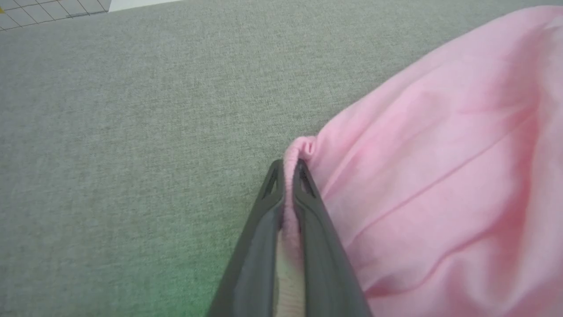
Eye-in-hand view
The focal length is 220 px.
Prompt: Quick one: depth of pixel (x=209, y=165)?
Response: 117 millimetres

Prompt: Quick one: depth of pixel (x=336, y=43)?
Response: 161 millimetres

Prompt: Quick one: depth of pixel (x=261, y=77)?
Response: 144 millimetres

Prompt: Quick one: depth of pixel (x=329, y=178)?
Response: 116 millimetres

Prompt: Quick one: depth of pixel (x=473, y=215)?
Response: 116 millimetres

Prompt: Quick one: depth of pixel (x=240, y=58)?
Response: 152 millimetres

